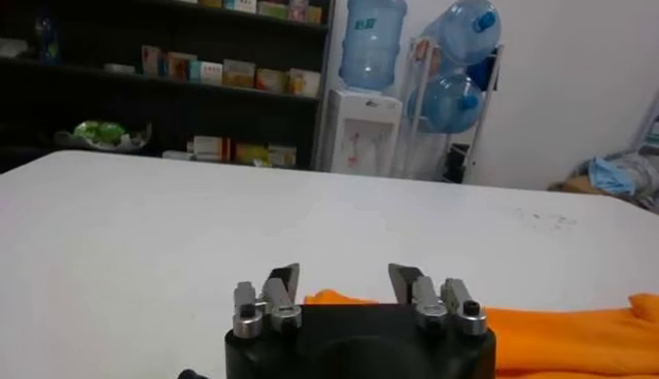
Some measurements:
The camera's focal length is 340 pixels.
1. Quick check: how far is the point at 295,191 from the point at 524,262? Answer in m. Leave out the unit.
0.350
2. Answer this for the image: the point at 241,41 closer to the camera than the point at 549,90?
Yes
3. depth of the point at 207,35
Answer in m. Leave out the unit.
1.614
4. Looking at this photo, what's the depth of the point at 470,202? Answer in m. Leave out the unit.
0.631
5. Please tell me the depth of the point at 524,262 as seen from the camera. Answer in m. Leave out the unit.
0.446
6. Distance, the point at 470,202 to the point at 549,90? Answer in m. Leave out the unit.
1.789
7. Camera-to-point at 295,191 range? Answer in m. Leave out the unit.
0.566
